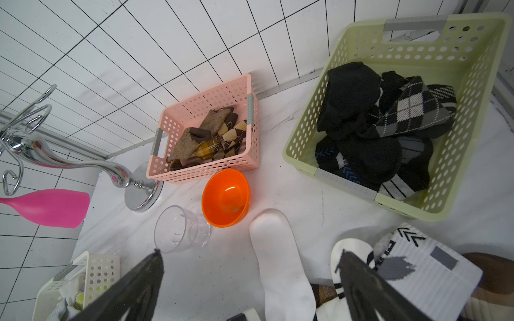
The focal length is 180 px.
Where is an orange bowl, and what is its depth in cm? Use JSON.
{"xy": [225, 197], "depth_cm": 40.4}
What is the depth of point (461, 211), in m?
0.250
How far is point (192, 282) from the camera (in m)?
0.384
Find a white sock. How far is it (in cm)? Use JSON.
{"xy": [290, 302], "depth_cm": 29.6}
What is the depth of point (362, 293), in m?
0.077
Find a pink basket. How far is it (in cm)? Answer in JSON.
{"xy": [184, 115], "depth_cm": 55.7}
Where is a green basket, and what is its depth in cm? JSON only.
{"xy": [457, 60], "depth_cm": 30.1}
